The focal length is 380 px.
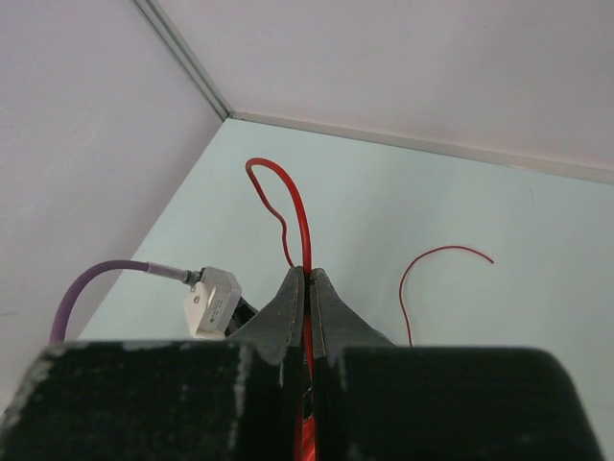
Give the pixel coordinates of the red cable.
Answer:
(299, 216)

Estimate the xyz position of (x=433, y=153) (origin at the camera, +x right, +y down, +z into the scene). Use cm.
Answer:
(21.6, -14.1, 66.4)

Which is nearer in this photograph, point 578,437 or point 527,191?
point 578,437

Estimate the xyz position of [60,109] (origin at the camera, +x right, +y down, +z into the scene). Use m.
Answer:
(-0.437, -0.215, 0.647)

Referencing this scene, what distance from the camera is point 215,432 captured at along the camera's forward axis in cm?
3.0

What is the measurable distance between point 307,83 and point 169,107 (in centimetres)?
32.5

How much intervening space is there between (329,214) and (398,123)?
0.680ft

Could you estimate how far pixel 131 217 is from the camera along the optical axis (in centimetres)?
81.8

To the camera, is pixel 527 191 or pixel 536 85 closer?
pixel 536 85

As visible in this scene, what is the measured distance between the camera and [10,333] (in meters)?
0.68

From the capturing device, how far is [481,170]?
2.014 feet

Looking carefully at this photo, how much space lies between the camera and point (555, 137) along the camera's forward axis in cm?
54.3

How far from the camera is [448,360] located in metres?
0.03

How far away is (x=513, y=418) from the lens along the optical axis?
0.03m

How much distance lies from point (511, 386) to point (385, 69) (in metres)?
0.62

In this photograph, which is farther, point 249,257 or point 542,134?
point 249,257

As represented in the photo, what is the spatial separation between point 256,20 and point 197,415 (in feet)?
2.30

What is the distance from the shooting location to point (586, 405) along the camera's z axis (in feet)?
1.40
